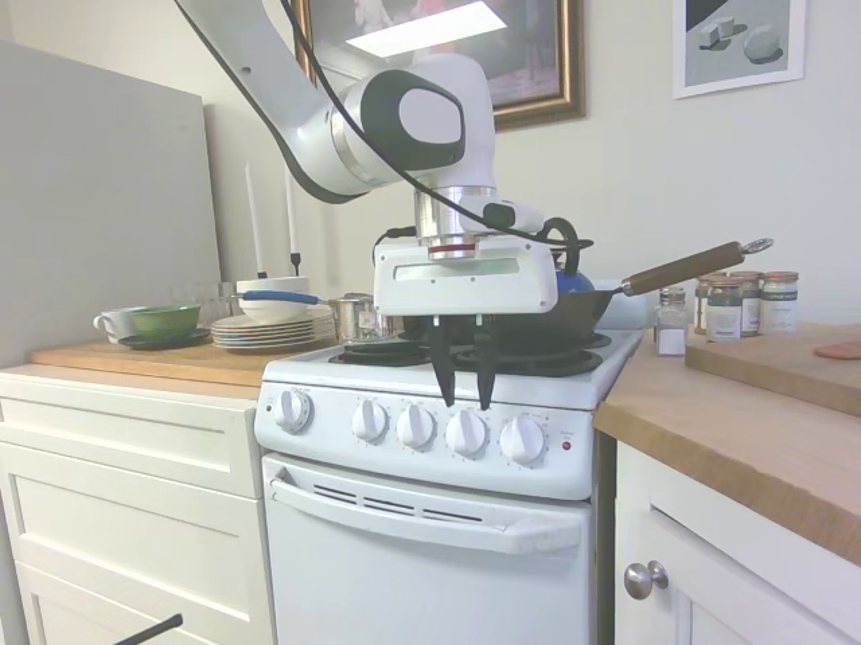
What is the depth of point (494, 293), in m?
0.525
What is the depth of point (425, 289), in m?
0.560
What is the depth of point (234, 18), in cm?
44.9
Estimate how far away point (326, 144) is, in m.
0.483
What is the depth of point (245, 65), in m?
0.475
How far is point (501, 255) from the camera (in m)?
0.521
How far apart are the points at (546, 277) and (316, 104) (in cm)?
28.0
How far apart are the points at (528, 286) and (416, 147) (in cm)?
16.5
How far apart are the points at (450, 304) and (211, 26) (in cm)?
32.2
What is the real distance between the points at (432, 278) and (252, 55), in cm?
26.3
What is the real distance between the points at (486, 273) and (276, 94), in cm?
26.0
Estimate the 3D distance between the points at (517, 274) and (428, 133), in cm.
15.4
